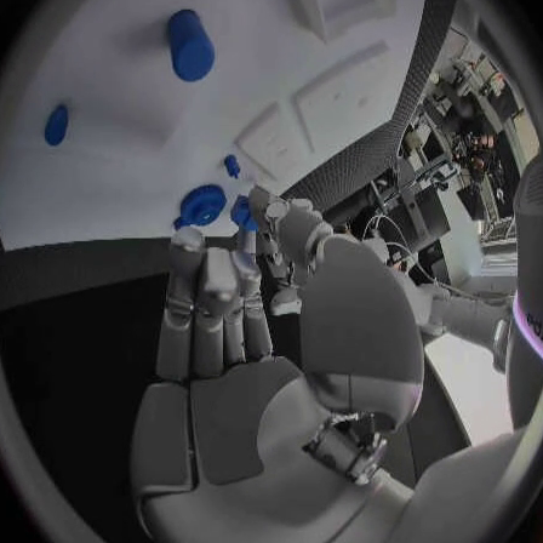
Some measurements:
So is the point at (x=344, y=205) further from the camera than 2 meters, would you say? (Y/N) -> N
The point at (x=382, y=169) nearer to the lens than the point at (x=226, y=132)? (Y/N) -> N
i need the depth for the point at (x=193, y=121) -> approximately 0.097 meters
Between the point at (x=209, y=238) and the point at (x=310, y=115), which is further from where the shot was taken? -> the point at (x=209, y=238)
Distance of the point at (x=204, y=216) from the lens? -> approximately 0.194 meters
